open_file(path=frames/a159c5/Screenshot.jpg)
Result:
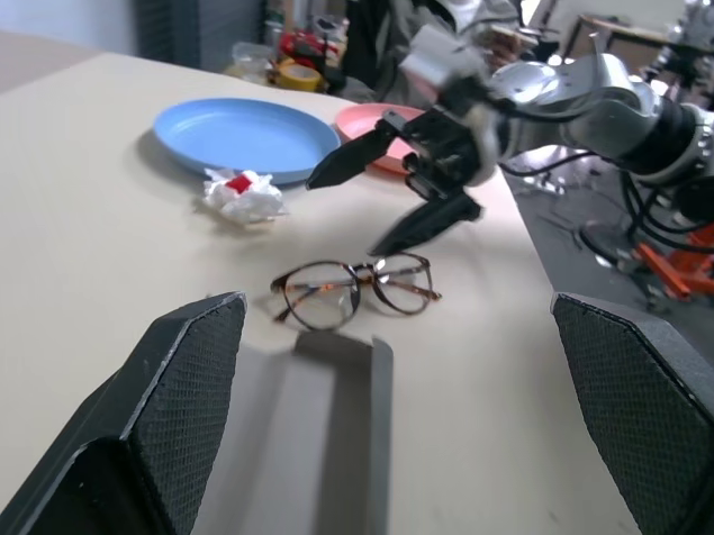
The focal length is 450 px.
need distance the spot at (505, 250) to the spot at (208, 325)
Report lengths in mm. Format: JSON {"value_mm": 370}
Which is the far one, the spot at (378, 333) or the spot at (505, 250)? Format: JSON {"value": "spot at (505, 250)"}
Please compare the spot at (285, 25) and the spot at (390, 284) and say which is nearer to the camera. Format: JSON {"value": "spot at (390, 284)"}
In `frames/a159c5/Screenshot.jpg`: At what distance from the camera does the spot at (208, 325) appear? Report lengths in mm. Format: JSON {"value_mm": 83}
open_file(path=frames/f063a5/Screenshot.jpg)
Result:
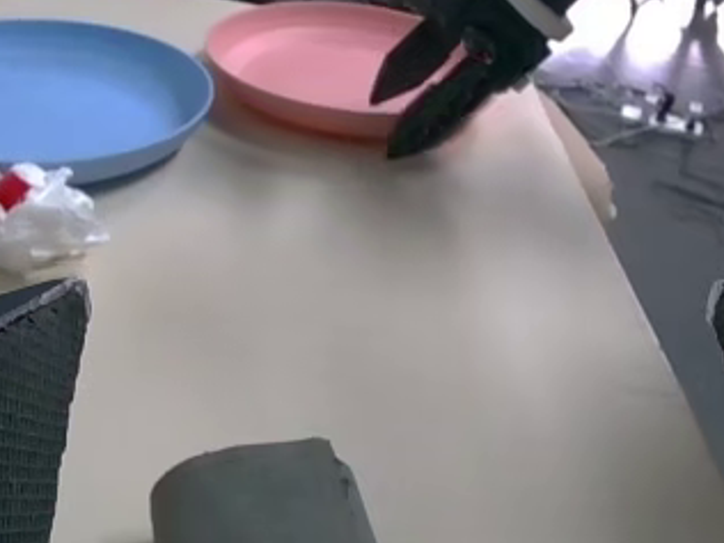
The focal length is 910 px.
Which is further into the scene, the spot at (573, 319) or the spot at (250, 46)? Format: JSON {"value": "spot at (250, 46)"}
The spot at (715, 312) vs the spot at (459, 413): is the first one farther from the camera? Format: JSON {"value": false}
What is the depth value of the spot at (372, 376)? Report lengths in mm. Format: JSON {"value_mm": 346}
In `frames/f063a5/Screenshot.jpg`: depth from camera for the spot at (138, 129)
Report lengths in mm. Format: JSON {"value_mm": 485}
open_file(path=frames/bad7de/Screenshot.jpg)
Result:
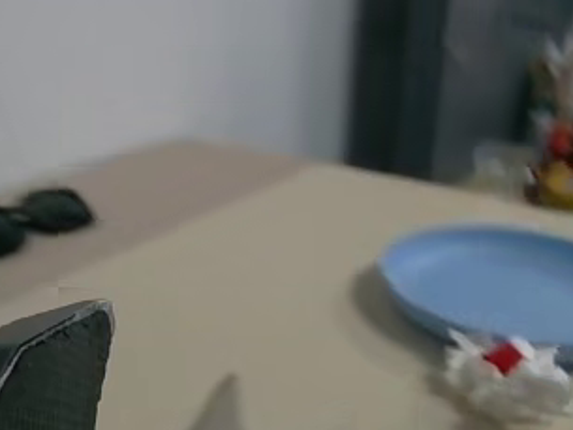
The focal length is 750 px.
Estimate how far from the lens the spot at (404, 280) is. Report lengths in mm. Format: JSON {"value_mm": 546}
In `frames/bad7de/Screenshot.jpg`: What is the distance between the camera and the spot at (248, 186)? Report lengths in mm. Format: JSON {"value_mm": 792}
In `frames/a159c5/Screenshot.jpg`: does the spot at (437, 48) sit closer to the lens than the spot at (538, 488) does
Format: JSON {"value": false}
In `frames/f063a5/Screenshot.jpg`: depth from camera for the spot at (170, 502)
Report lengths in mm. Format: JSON {"value_mm": 243}
